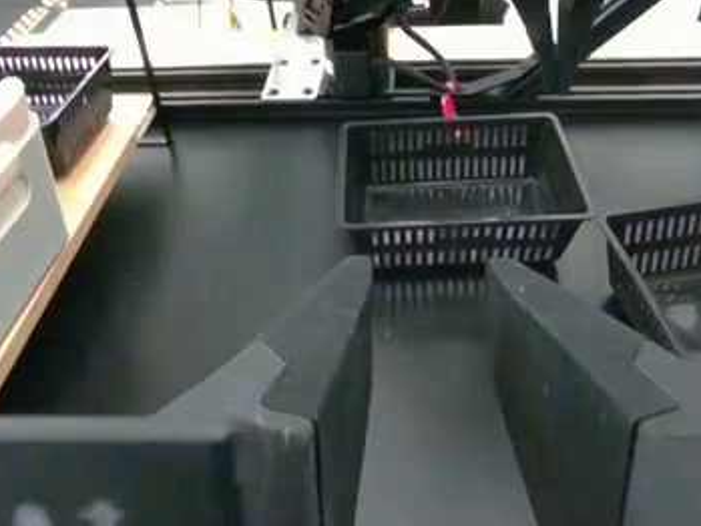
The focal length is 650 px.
The black basket at pixel x=456, y=185 lies at roughly 49.3 centimetres from the camera.
Aligning the TCP with the black basket at pixel x=456, y=185 requires a shift to the right.
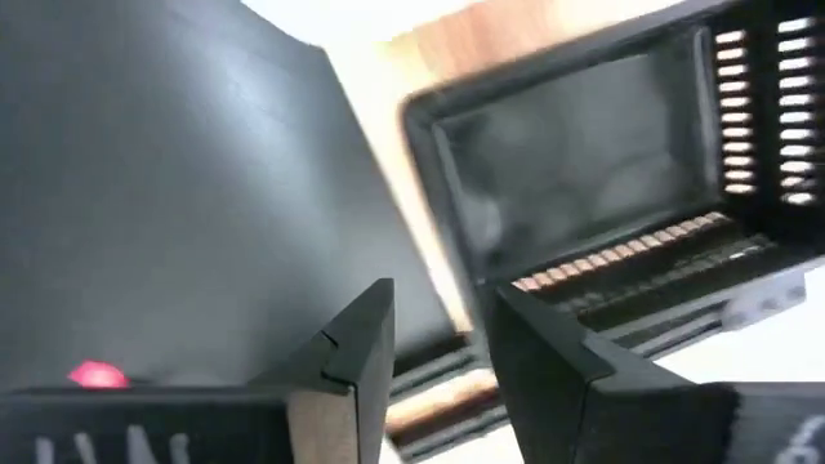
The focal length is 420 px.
The black basket at pixel x=606, y=168 lies at roughly 25.3 centimetres from the camera.
Aligning the TCP with the black basket at pixel x=606, y=168 requires a shift to the right.
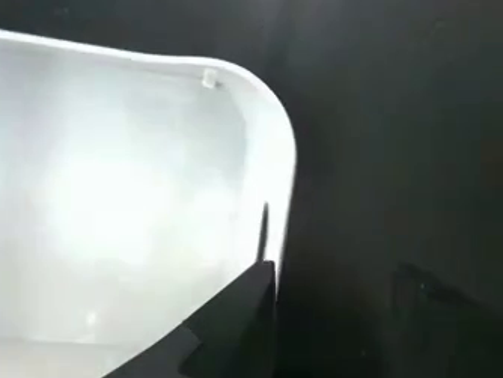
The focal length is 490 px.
The white basket at pixel x=32, y=207 lies at roughly 20.7 centimetres from the camera.
Aligning the TCP with the white basket at pixel x=32, y=207 requires a shift to the left.
